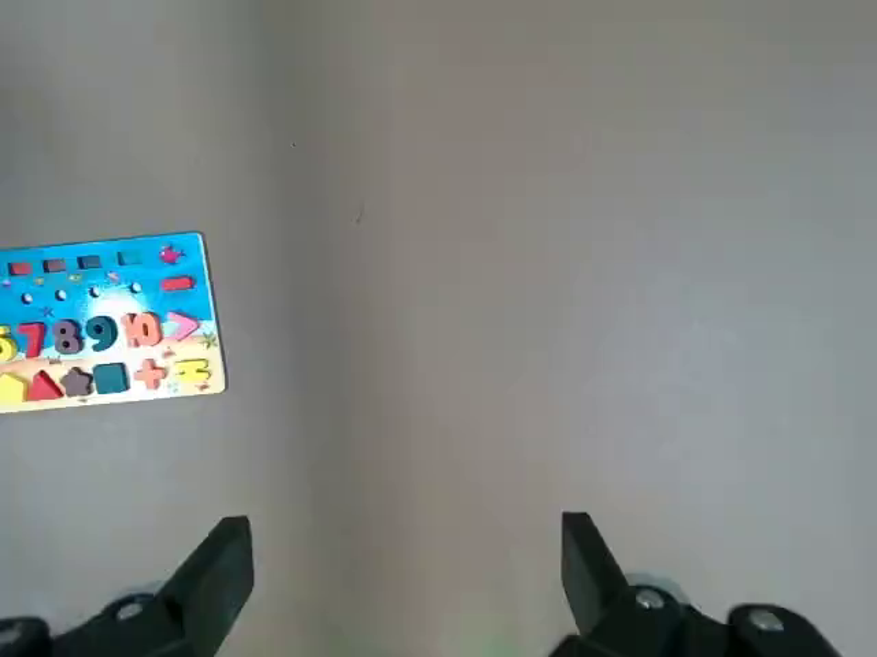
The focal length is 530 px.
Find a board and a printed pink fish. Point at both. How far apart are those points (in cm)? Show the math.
Board: at (107, 322), depth ~ 58.6 cm
Printed pink fish: at (169, 253), depth ~ 57.4 cm
Difference in the image plane ~ 10.6 cm
Depth difference = 58.6 - 57.4 = 1.2 cm
Total distance = sqrt(difference in the image plane**2 + depth difference**2) = sqrt(10.6**2 + 1.2**2) = 10.7 cm
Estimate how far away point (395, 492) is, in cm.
61.7
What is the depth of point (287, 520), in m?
0.62
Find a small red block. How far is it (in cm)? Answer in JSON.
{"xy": [44, 389], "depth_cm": 59.9}
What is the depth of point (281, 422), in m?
0.61
